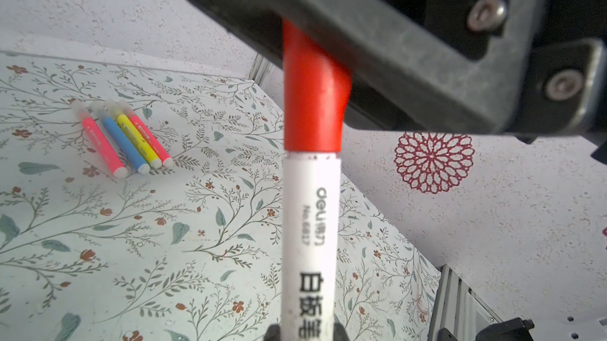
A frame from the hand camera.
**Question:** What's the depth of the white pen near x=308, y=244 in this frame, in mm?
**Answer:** About 64 mm from the camera.

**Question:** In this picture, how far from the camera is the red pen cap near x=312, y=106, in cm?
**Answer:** Somewhere near 6.0 cm.

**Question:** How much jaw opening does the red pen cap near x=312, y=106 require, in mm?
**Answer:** Around 17 mm, I'd say.

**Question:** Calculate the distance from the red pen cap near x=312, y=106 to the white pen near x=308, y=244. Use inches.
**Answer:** Somewhere around 1.2 in.

